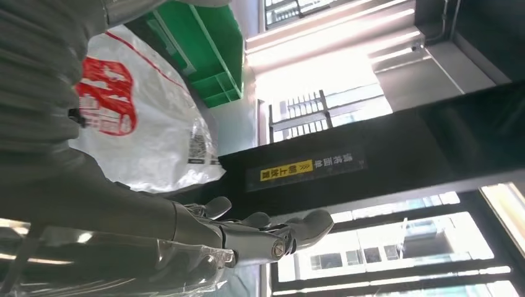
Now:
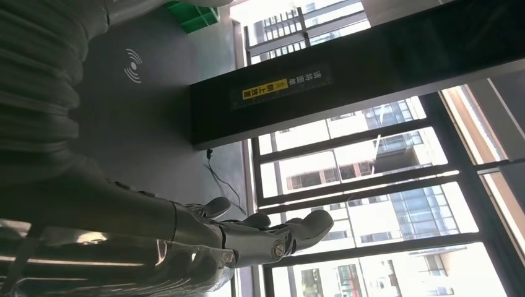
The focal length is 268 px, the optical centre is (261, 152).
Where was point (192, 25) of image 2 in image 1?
[215, 100]
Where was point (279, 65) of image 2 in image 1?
[304, 145]
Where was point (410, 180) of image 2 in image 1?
[448, 275]
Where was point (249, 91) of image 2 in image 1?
[268, 171]
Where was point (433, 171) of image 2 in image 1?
[474, 266]
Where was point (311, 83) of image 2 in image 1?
[340, 166]
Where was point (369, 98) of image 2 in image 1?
[411, 189]
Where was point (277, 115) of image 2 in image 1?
[299, 201]
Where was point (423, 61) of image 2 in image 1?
[472, 149]
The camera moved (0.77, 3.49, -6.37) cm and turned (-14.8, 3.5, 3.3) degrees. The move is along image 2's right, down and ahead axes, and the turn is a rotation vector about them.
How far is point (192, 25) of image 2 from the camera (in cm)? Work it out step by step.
In image 1: (215, 100)
Lens distortion: small
With the camera's turn undone = (215, 100) rotated by (14.8, -3.5, -3.3) degrees = (188, 25)
Disparity in x = 188 − 192 = -4 px, too small to triangulate
Depth by eye ≈ 66.9 cm
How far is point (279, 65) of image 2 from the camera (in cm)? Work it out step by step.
In image 1: (304, 145)
Lens distortion: small
With the camera's turn undone = (304, 145) rotated by (14.8, -3.5, -3.3) degrees = (286, 72)
Disparity in x = 286 − 279 = 7 px, too small to triangulate
Depth by eye ≈ 57.1 cm
